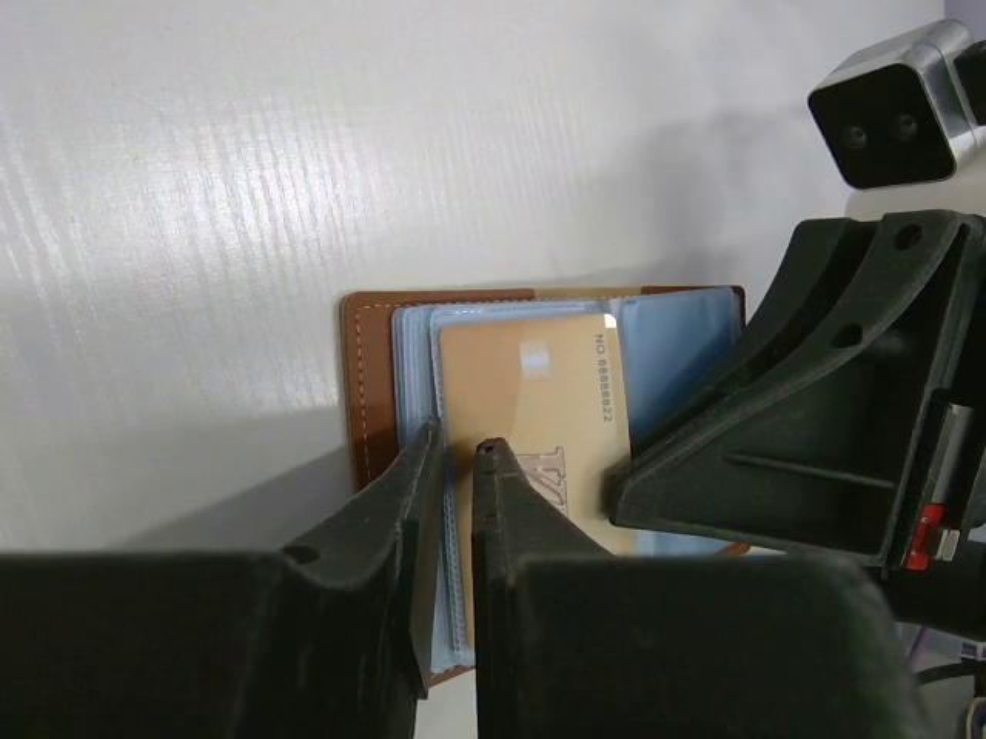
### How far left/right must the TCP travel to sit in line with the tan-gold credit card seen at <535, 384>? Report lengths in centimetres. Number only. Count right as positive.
+1.7

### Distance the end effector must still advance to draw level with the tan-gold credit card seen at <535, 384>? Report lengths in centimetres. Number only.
2.1

